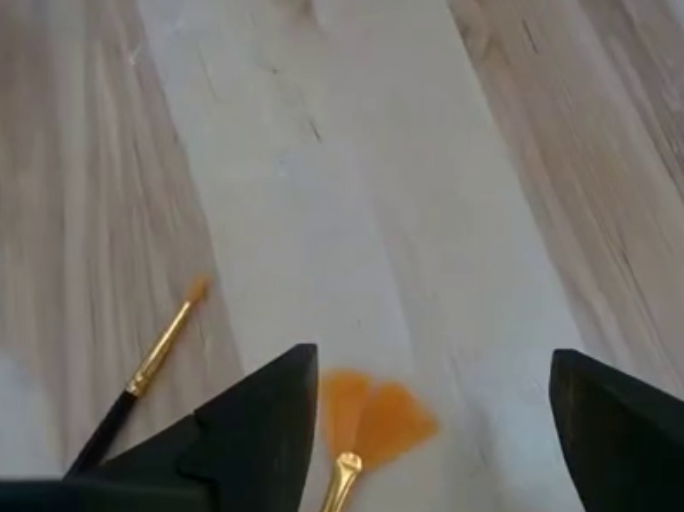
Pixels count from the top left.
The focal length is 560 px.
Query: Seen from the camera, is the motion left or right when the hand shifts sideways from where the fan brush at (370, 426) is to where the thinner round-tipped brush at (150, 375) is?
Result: left
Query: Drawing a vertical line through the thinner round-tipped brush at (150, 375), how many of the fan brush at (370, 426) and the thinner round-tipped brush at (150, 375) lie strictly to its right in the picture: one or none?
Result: one
